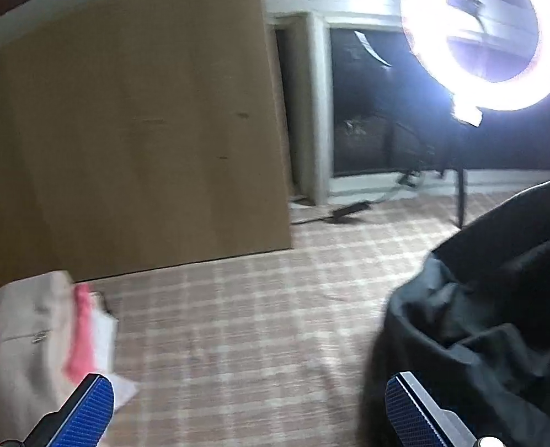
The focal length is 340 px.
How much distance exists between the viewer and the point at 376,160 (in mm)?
635

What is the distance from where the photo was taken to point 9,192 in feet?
1.292

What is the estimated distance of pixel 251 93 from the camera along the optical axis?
418 mm

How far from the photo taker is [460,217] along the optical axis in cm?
55.7

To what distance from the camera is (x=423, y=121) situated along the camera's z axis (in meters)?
0.587

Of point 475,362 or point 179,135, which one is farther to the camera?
point 179,135

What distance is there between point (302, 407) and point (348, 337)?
10.5 cm

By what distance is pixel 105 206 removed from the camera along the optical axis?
43.6 cm

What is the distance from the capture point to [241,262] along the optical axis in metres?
0.501

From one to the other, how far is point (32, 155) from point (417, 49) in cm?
56.3

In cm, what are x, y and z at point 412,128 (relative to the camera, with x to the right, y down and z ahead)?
(26.2, -18.8, 59.7)

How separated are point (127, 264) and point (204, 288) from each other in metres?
0.135

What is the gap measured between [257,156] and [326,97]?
162mm

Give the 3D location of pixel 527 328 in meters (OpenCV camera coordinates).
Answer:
(0.278, 0.099, 0.280)

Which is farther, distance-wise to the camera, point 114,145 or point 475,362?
point 114,145

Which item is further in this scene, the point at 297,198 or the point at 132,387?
the point at 297,198

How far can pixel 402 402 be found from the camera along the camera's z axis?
91mm

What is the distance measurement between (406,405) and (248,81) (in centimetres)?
40.8

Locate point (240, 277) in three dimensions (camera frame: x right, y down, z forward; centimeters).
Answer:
(-4.8, 7.6, 47.6)

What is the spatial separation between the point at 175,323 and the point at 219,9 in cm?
40.9

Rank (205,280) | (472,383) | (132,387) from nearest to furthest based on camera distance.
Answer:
(472,383), (132,387), (205,280)

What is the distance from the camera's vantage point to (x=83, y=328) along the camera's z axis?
1.042 ft

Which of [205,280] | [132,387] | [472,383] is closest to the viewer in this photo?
[472,383]
